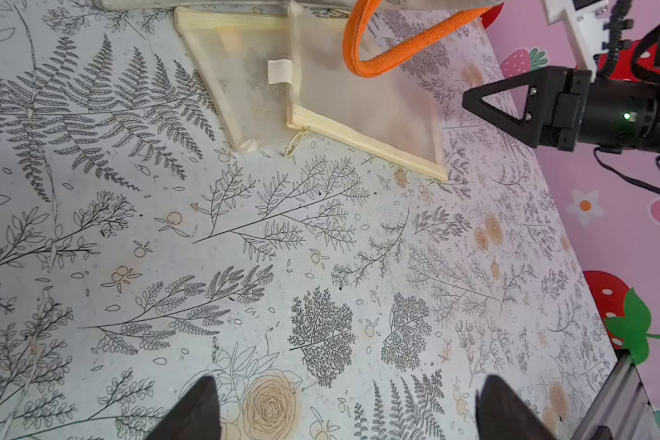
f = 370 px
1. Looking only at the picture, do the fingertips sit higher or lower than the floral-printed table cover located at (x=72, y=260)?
Lower
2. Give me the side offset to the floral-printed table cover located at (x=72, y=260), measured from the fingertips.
Left by 149 mm
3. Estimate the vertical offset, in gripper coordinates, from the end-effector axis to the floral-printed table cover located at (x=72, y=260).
Down by 38 mm
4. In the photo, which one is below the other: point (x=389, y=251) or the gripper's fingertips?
The gripper's fingertips
